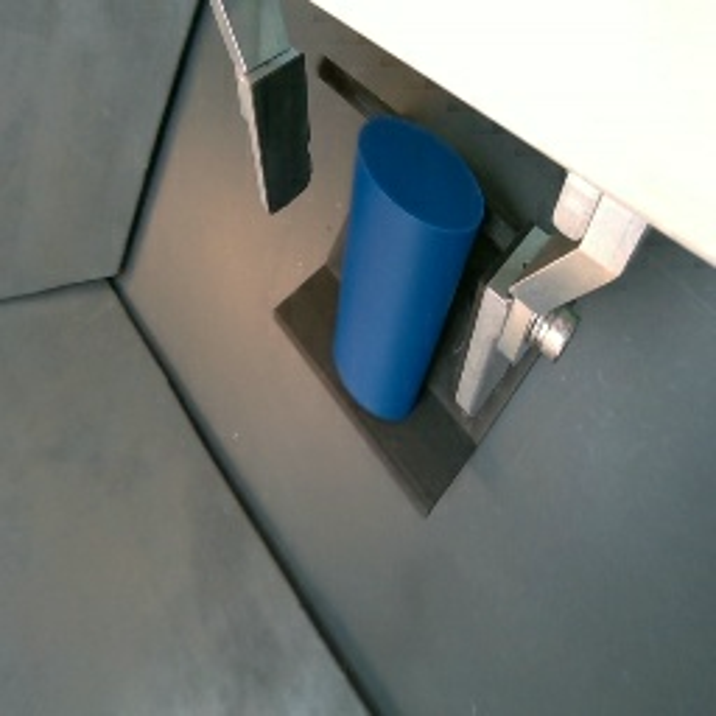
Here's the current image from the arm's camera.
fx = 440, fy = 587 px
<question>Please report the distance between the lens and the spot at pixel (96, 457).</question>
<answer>about 0.33 m</answer>
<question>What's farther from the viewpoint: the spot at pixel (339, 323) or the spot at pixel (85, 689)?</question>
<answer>the spot at pixel (85, 689)</answer>
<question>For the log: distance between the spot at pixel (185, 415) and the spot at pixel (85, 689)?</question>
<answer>about 0.15 m</answer>
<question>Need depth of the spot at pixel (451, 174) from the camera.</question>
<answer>about 0.16 m</answer>
